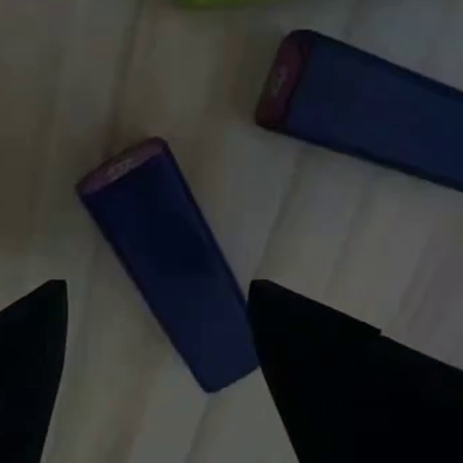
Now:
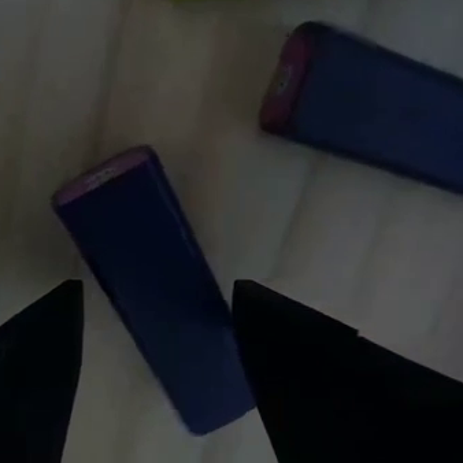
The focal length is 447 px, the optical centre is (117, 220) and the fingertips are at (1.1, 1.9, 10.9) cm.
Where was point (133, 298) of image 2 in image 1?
[151, 271]
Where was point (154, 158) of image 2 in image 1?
[166, 150]
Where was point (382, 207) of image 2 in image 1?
[362, 192]
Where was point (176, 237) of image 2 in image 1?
[188, 221]
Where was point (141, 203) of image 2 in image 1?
[158, 191]
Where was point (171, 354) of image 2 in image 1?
[184, 317]
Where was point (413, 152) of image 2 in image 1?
[389, 145]
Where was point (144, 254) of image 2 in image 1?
[161, 235]
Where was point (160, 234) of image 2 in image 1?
[175, 218]
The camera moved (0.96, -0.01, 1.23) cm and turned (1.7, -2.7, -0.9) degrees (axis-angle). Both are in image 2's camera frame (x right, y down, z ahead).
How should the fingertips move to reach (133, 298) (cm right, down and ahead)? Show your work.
In image 1: (151, 271)
Lens distortion: small
With the camera's turn undone = (151, 271) rotated by (-1.7, 2.7, 0.9) degrees = (172, 285)
Parallax in x = 172 - 133 = 39 px
Pixels from centre = 172 - 117 = 55 px
Depth = (focal length · move right - pixels from centre · move ahead) / parallax = (447 · 0.96 - 55 · 1.23) / 39 = (429.12 - 67.65) / 39 = 361.47 / 39 = 9.3 cm
Right of the camera = (x - centre x) · depth / focal length = (133 - 117) · 9.3 / 447 = 0.3 cm
Down from the camera = (y - centre y) · depth / focal length = (298 - 220) · 9.3 / 447 = 1.6 cm
From the fingertips = (right, down, depth) - fingertips = (0.3, 1.6, 9.3) - (1.1, 1.9, 10.9) = (-0.8, -0.3, -1.6) cm
Would the fingertips close on that exact spot? yes
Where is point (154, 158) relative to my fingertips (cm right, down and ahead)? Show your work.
In image 1: (166, 150)
Lens distortion: small
With the camera's turn undone = (166, 150) rotated by (-1.7, 2.7, 0.9) degrees = (188, 164)
Parallax in x = 188 - 154 = 34 px
Pixels from centre = 188 - 117 = 71 px
Depth = (focal length · move right - pixels from centre · move ahead) / parallax = (447 · 0.96 - 71 · 1.23) / 34 = (429.12 - 87.33) / 34 = 341.79 / 34 = 10.1 cm
Right of the camera = (x - centre x) · depth / focal length = (154 - 117) · 10.1 / 447 = 0.8 cm
Down from the camera = (y - centre y) · depth / focal length = (158 - 220) · 10.1 / 447 = -1.4 cm
From the fingertips = (right, down, depth) - fingertips = (0.8, -1.4, 10.1) - (1.1, 1.9, 10.9) = (-0.3, -3.3, -0.8) cm
Would the fingertips close on that exact spot? no
